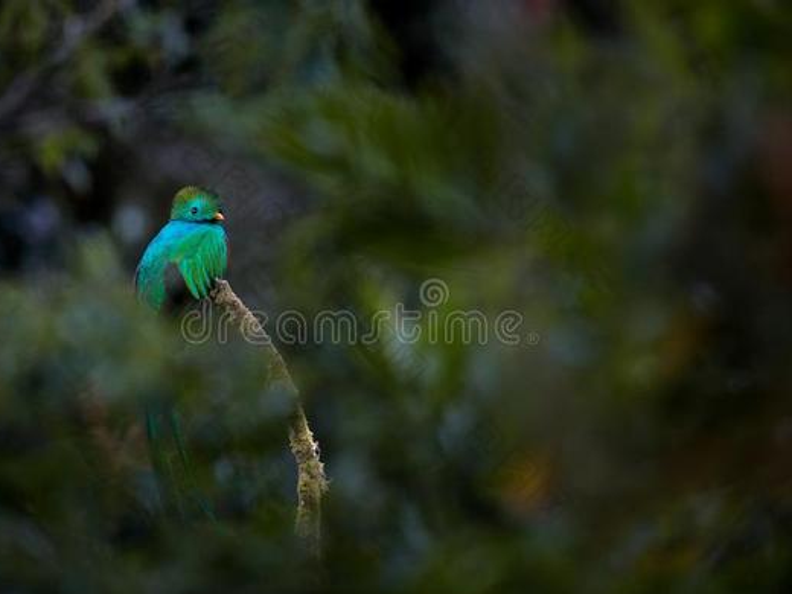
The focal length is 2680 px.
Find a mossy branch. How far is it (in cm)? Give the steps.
Position in the image: (296, 427)
Opposite edges: (226, 281), (317, 552)
Size in pixels = √((317 - 226)² + (552 - 281)²) = 286 px
Physical size ≈ 42.0 cm
Depth = focal length · physical size / size in pixels = 2680 · 42.0 / 286 = 393.6 cm
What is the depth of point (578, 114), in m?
3.567
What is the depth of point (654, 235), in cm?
336.8
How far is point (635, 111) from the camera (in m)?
3.550
